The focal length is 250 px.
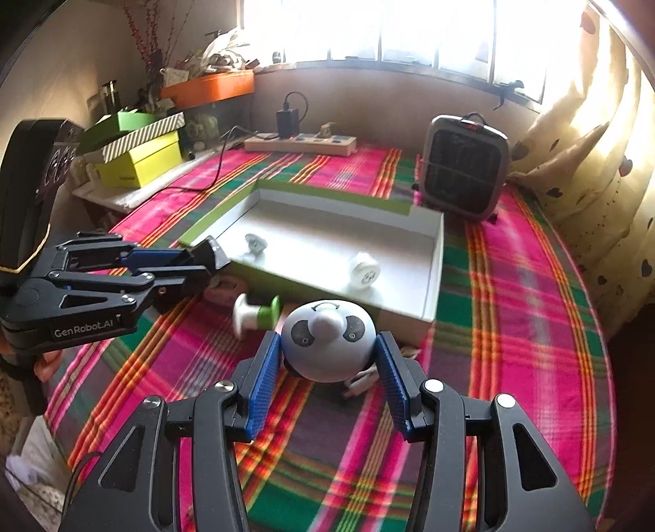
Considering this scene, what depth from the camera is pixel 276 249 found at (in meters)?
0.260

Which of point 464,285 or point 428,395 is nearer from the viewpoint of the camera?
point 428,395

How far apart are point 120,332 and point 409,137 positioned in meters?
0.648

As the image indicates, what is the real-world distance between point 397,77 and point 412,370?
2.086 ft

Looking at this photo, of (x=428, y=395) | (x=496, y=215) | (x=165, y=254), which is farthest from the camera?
(x=496, y=215)

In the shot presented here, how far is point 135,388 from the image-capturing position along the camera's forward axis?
148mm

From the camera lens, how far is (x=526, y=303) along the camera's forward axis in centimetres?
20.4

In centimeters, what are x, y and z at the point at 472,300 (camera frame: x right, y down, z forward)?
(14.0, 2.5, 21.1)

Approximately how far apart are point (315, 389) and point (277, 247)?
0.155m

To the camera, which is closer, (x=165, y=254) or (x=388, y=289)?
(x=165, y=254)

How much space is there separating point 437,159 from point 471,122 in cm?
7.4

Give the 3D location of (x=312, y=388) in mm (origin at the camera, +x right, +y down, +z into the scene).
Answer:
(-9, 79, 161)

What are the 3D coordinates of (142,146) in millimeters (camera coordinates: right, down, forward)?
(-405, -285, 395)

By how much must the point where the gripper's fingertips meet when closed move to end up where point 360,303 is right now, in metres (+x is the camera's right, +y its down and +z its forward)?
(0.022, -0.017, 0.040)

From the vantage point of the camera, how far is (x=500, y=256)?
0.840 feet

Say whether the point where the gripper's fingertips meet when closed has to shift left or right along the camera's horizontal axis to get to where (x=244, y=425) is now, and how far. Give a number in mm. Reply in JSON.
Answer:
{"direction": "left", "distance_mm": 26}

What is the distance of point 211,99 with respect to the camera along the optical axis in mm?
477

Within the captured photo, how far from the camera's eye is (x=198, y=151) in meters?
0.583

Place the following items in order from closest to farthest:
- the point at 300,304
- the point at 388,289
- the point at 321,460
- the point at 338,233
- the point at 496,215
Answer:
1. the point at 321,460
2. the point at 300,304
3. the point at 388,289
4. the point at 338,233
5. the point at 496,215

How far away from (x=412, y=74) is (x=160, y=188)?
622 millimetres

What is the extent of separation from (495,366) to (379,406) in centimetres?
10.5

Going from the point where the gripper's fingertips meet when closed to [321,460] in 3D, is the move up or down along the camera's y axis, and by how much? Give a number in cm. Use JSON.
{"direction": "down", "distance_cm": 7.9}

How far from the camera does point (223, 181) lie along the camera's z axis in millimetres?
400

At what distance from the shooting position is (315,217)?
0.301m

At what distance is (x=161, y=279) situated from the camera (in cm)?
13.1

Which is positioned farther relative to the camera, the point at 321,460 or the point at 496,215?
the point at 496,215

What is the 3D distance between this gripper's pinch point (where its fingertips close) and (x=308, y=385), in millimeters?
54
